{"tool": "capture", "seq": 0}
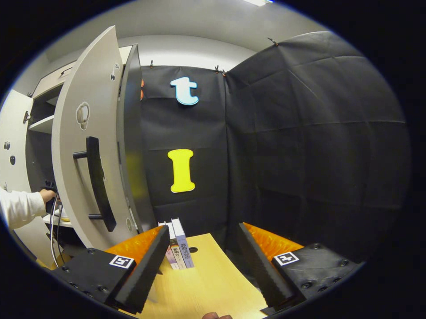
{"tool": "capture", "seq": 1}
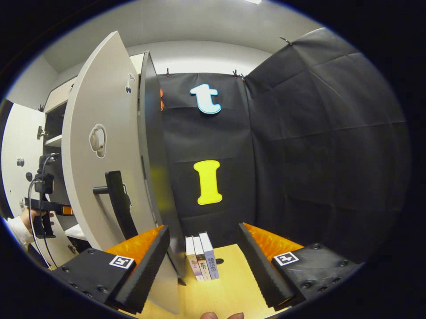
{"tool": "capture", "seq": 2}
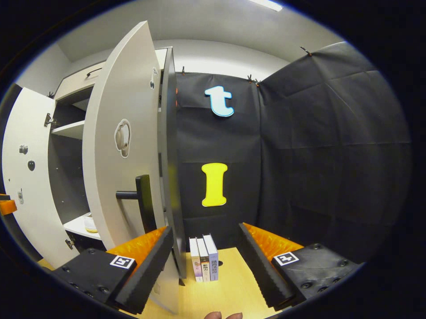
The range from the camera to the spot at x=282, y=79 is 820 mm.
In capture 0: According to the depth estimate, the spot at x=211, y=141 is 1074 mm from the camera.
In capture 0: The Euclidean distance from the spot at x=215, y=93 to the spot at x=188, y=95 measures 261 mm.
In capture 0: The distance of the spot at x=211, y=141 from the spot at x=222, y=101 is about 429 mm.
